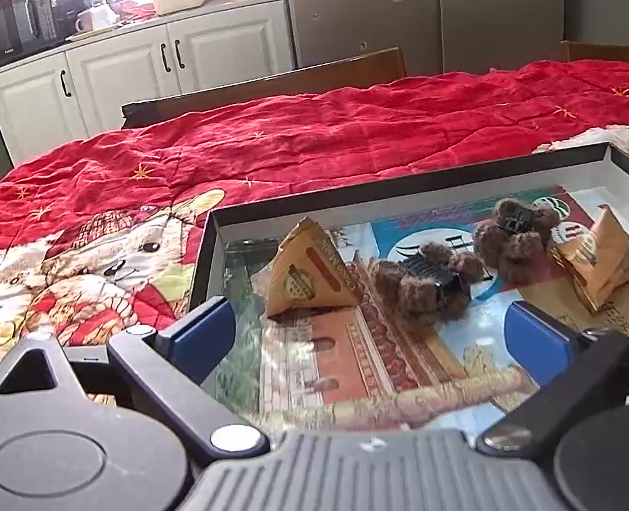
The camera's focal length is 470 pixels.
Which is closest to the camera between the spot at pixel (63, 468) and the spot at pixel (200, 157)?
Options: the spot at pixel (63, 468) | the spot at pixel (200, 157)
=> the spot at pixel (63, 468)
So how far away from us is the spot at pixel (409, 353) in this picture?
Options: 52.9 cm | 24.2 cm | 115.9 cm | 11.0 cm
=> 24.2 cm
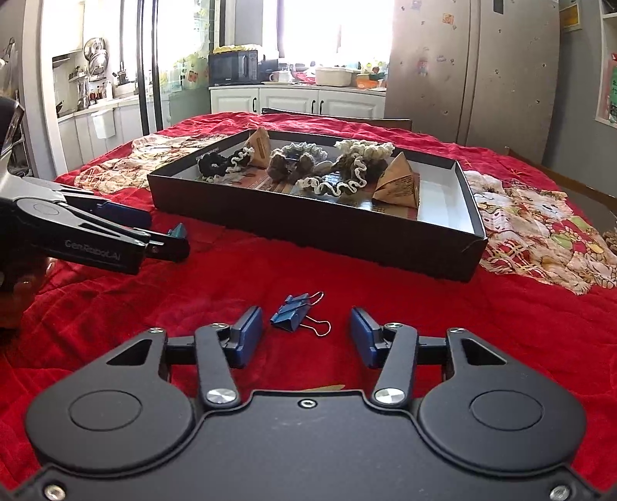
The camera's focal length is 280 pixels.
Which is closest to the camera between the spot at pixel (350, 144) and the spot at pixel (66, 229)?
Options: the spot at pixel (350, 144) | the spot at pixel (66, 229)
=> the spot at pixel (66, 229)
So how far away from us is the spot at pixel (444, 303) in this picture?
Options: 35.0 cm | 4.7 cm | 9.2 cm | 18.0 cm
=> 18.0 cm
